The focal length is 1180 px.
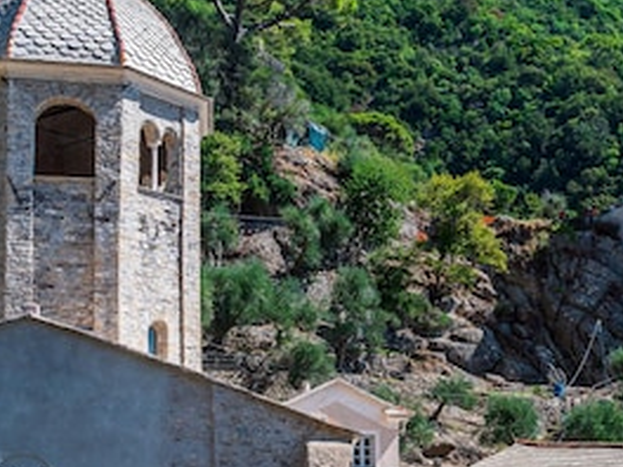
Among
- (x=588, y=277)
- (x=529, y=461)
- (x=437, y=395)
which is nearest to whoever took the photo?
(x=529, y=461)

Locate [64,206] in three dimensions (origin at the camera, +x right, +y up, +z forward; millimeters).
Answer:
(-3742, 410, 18457)

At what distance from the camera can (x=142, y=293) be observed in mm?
18603

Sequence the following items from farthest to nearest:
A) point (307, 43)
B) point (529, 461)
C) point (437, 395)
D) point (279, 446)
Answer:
point (307, 43)
point (437, 395)
point (529, 461)
point (279, 446)

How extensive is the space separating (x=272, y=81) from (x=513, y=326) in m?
17.5

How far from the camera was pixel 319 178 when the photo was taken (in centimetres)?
5638

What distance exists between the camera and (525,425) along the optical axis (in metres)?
40.9

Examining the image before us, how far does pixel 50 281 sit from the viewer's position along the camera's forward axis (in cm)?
1831

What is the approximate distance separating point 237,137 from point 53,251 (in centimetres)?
3637

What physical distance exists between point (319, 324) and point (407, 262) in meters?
7.44

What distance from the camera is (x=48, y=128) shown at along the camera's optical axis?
21.0 meters

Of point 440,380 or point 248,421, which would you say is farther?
point 440,380

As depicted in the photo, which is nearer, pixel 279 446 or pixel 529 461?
pixel 279 446

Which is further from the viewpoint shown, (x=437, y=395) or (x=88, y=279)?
(x=437, y=395)

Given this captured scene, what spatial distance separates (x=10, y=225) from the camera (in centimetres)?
1827

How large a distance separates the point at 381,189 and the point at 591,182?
94.5 feet

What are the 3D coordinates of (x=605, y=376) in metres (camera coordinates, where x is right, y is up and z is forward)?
(13.30, -6.47, 52.32)

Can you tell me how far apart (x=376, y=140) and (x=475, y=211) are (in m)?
20.5

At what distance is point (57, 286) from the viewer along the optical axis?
1832cm

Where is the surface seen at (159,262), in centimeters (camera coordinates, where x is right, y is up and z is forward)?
(-239, -47, 1895)

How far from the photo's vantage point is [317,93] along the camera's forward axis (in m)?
77.7

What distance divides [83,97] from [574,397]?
33.6 m

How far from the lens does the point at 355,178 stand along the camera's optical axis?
5446 cm
